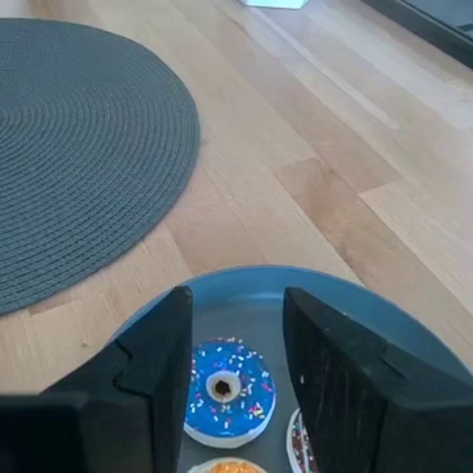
viewer distance to the blue mini donut near (227, 389): 19.7 centimetres
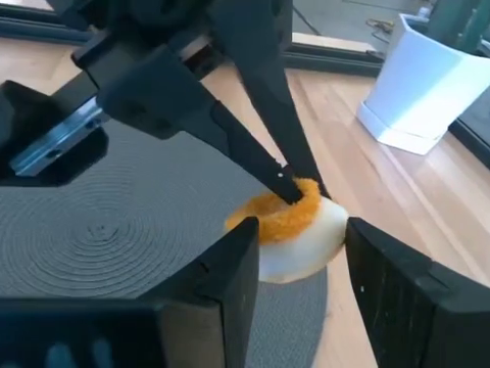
viewer distance to the mini donut: 11.0 centimetres
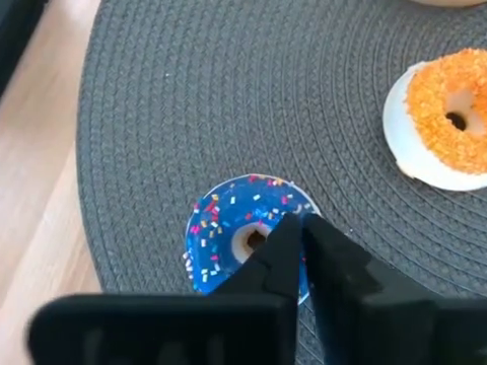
viewer distance to the orange mini donut near (465, 116): 10.7 centimetres
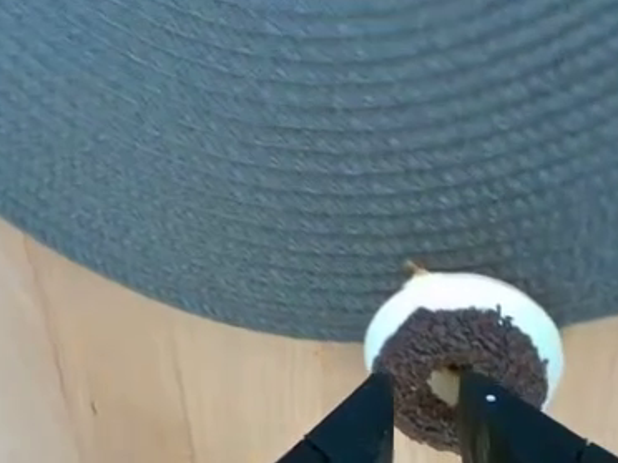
viewer distance to the chocolate-sprinkled donut near (467, 359): 12.9 centimetres
